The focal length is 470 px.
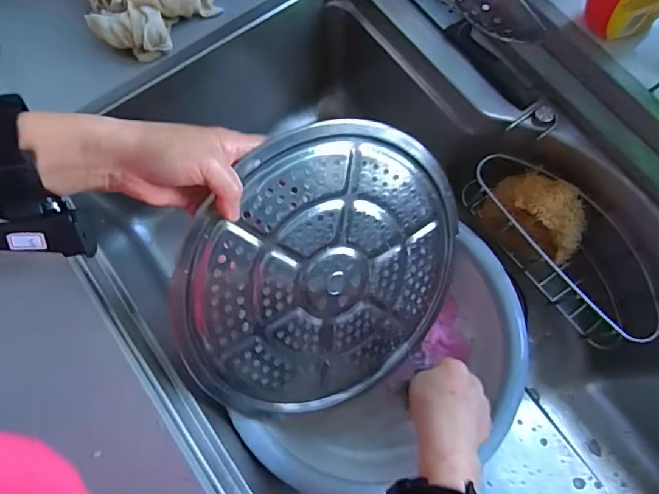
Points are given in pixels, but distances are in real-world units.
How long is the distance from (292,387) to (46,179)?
0.924ft

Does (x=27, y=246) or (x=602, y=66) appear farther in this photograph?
(x=602, y=66)

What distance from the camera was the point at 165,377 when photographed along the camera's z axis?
0.413 meters

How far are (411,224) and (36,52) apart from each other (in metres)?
0.429

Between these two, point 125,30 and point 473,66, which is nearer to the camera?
point 125,30

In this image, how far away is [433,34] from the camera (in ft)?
1.653

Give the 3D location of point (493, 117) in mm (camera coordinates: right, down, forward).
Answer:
(164, -129, 473)

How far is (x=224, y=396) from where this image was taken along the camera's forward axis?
17.08 inches

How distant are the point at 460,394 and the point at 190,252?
0.246 meters

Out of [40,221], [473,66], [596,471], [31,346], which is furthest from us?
[596,471]

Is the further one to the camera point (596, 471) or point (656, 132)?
point (596, 471)

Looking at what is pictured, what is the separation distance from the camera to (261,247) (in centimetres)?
40.0

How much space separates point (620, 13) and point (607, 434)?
1.511 ft

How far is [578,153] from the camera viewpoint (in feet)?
1.511

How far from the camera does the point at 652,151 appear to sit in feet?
1.422

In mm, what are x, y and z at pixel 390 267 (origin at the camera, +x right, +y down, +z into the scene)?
(61, 20, 474)

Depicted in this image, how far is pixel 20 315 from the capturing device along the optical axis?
1.291 ft

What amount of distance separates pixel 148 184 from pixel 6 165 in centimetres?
8.5

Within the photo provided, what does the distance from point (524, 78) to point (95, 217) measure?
476 mm

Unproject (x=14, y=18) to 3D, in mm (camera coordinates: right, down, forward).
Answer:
(-322, -234, 485)

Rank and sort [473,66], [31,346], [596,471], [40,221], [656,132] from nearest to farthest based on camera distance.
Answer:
1. [40,221]
2. [31,346]
3. [656,132]
4. [473,66]
5. [596,471]

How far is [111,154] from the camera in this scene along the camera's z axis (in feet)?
1.053

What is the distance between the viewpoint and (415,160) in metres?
0.443
